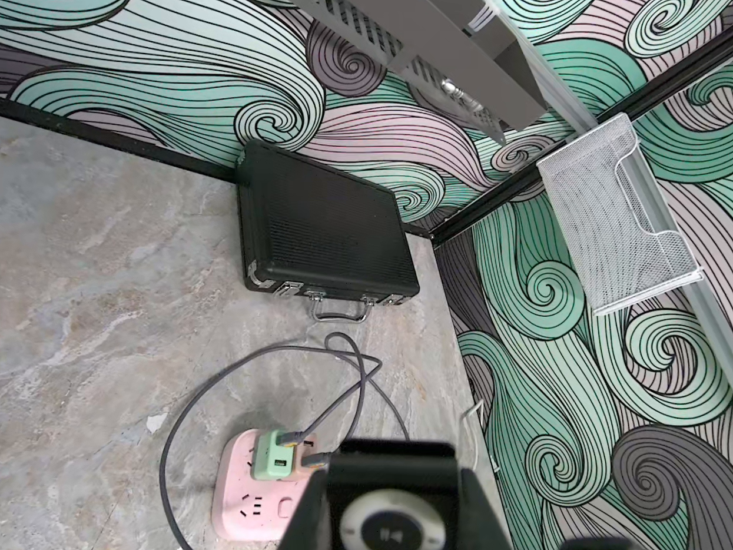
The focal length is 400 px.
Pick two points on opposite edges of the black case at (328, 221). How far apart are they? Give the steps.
Physical size ≈ 21.1 cm
Opposite edges: (323, 296), (332, 168)
Size in pixels = √((332 - 323)² + (296 - 168)²) = 128 px
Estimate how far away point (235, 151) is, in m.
0.600
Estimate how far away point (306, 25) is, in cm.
46.4
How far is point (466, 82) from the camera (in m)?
0.372
